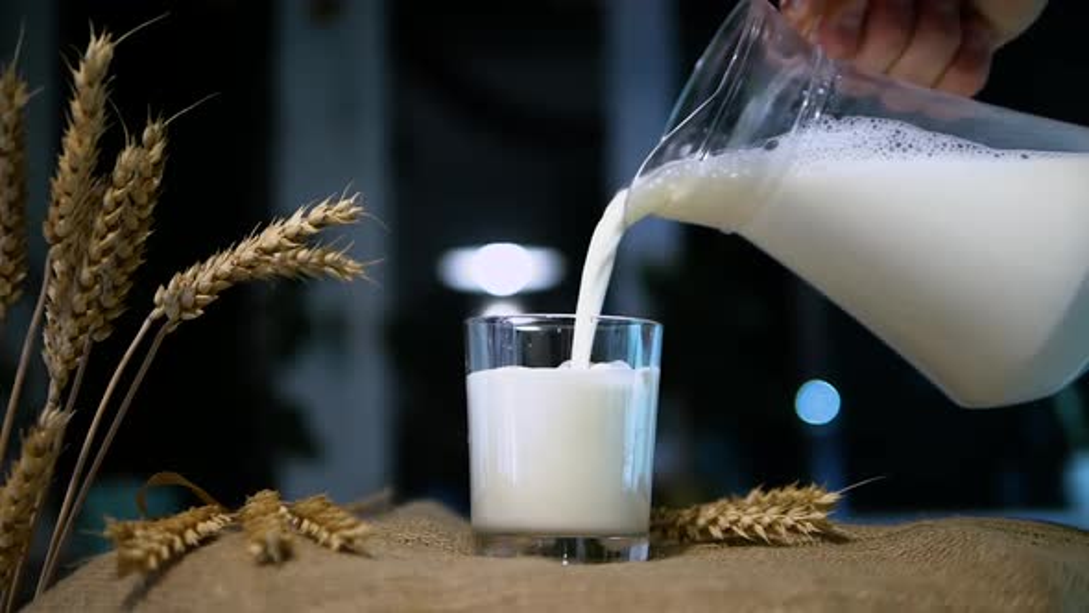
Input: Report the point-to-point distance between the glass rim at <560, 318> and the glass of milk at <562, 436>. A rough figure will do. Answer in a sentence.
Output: The distance is about 0.05 metres.
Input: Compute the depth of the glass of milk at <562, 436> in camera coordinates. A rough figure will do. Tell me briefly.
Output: 0.68 metres or so.
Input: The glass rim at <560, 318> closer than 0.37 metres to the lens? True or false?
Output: False
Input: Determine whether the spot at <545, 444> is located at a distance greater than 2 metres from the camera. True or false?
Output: False
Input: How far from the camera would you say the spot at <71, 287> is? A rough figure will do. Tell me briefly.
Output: About 0.67 metres.
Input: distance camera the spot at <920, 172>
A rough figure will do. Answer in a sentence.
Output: It's about 0.68 metres away.
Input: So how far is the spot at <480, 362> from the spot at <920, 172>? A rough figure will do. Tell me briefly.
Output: Straight line: 0.18 metres.
